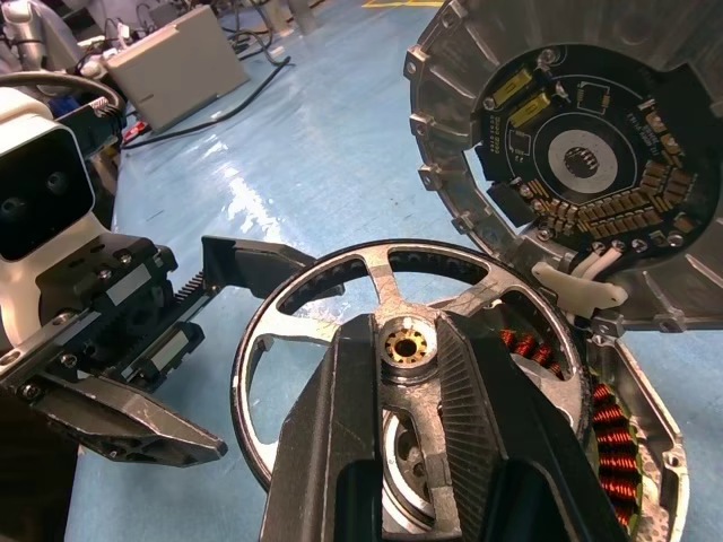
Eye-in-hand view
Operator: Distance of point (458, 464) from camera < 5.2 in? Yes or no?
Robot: yes
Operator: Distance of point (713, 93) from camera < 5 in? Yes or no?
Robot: yes
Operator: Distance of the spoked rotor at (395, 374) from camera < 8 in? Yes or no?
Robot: yes
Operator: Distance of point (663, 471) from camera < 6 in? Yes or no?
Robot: yes
